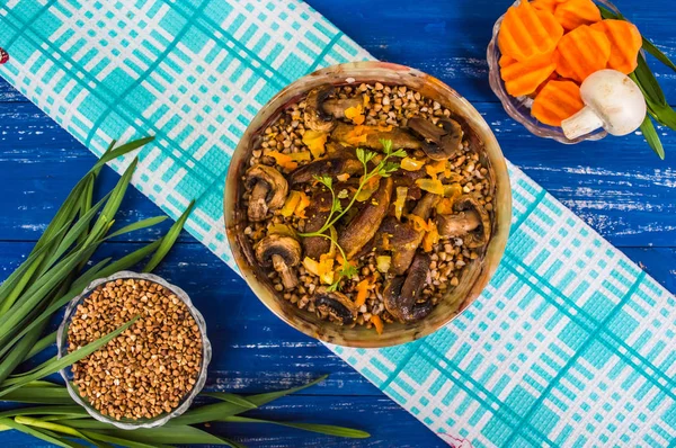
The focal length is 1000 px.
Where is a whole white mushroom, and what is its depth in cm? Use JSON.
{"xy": [607, 106], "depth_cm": 65.1}
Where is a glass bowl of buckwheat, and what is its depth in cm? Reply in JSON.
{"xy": [135, 354], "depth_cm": 69.5}
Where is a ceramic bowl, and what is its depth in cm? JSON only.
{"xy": [450, 298], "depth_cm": 65.5}
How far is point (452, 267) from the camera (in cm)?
65.9
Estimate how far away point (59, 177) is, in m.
0.74
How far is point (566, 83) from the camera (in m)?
0.68
